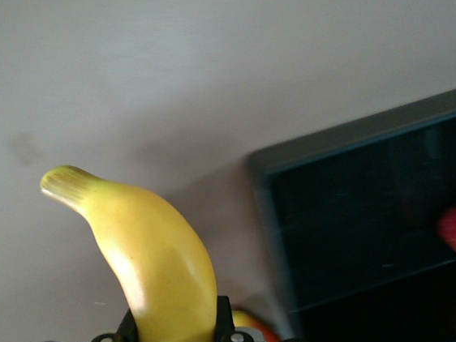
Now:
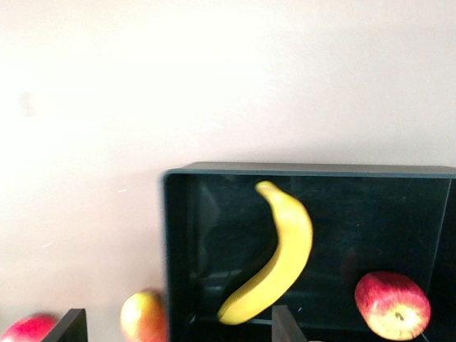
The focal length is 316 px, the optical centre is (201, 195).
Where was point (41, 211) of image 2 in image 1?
[81, 269]
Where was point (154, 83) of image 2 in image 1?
[180, 76]
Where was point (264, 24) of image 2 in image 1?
out of view
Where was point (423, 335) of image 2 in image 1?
out of view
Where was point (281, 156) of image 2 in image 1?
[340, 117]
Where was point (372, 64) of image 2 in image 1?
out of view
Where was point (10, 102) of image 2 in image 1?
[1, 153]
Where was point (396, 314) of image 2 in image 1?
out of view
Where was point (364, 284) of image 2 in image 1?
[454, 218]
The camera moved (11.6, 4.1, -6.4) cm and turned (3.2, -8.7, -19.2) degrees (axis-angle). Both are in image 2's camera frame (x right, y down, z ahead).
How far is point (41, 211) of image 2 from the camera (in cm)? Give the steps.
Match in image 1: (81, 269)
Lens distortion: small
With the camera's turn undone = (81, 269) rotated by (-3.2, 8.7, 19.2) degrees = (112, 249)
Shift in x = 112 - 41 = 71 px
Pixels from centre = 112 - 201 = -89 px
Depth = (focal length * move right - pixels from centre * move ahead) / shift = (316 * 11.6 - (-89) * (-6.4)) / 71 = (3665.6 - 569.6) / 71 = 3096 / 71 = 43.6 cm
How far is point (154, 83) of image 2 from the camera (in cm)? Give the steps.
Match in image 1: (180, 76)
Lens distortion: small
With the camera's turn undone = (180, 76) rotated by (-3.2, 8.7, 19.2) degrees = (264, 102)
Shift in x = 264 - 154 = 110 px
Pixels from centre = 264 - 201 = 63 px
Depth = (focal length * move right - pixels from centre * move ahead) / shift = (316 * 11.6 - 63 * (-6.4)) / 110 = (3665.6 - (-403.2)) / 110 = 4068.8 / 110 = 37.0 cm
